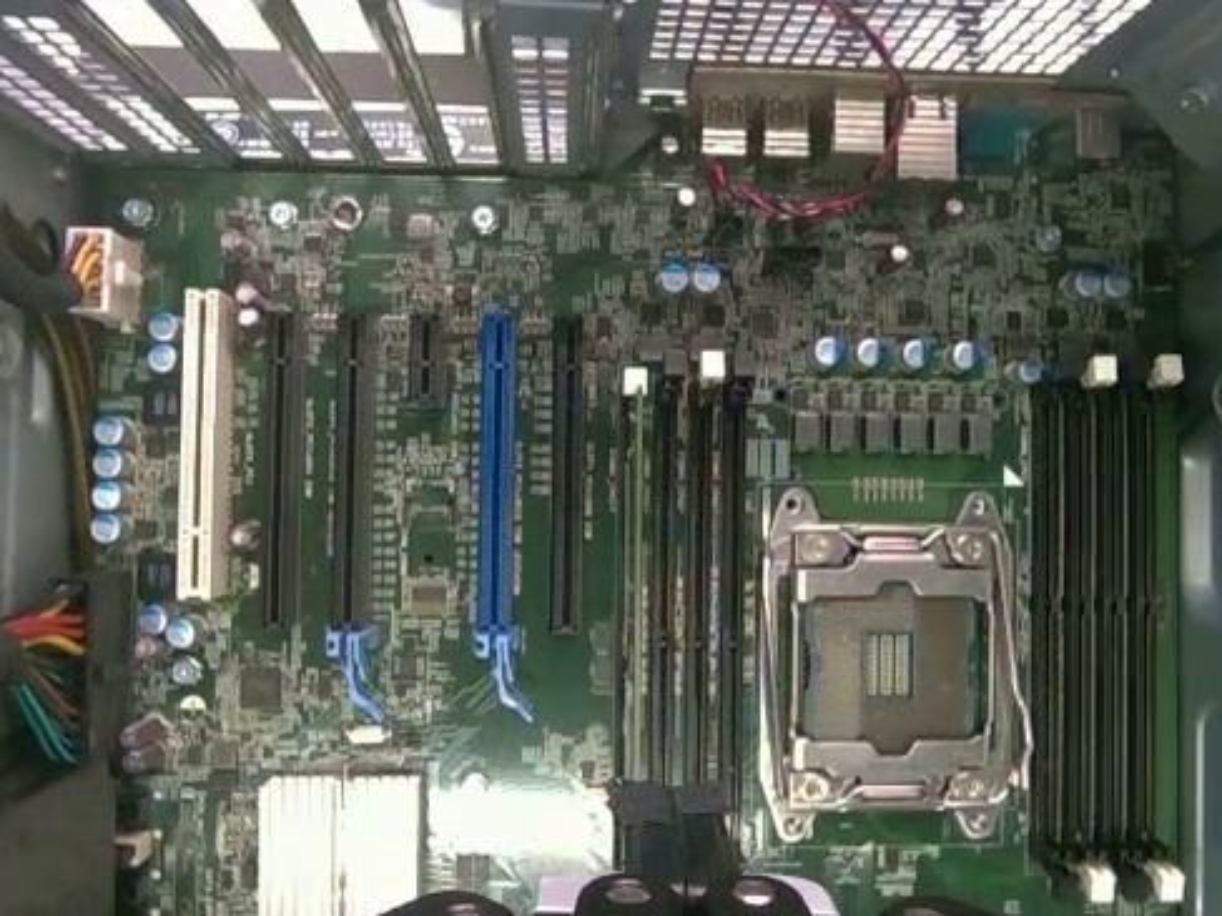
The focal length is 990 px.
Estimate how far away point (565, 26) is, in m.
0.194
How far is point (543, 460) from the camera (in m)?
0.291
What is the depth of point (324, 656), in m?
0.286
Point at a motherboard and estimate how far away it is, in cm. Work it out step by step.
Location: (530, 495)
Opposite edges: (137, 575), (1173, 554)
Apparent size = √((1173 − 137)² + (575 − 554)²) = 1036 px
Physical size ≈ 30.7 cm
Depth = focal length × physical size / apparent size = 990 × 30.7 / 1036 = 29.3 cm
